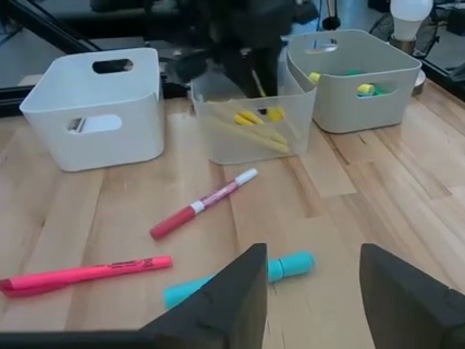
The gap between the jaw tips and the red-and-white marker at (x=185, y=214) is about 255 millimetres.
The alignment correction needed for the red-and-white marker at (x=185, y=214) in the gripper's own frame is 105 millimetres to the left and 78 millimetres down.
